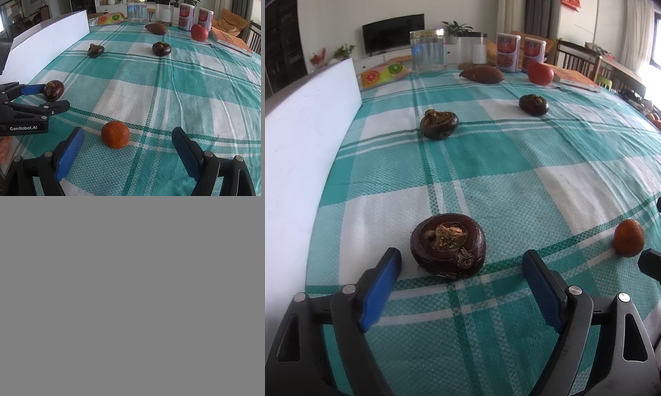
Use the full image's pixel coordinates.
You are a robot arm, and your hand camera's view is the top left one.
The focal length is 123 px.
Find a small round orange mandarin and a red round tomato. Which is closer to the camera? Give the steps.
Small round orange mandarin: pixel (115, 134), depth: about 12.0 cm
Red round tomato: pixel (199, 32), depth: about 32.5 cm
Depths: 12.0 < 32.5
Answer: small round orange mandarin
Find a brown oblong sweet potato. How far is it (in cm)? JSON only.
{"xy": [156, 28], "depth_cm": 36.3}
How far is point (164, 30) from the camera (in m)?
0.35
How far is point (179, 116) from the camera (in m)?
0.16
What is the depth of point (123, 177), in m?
0.11
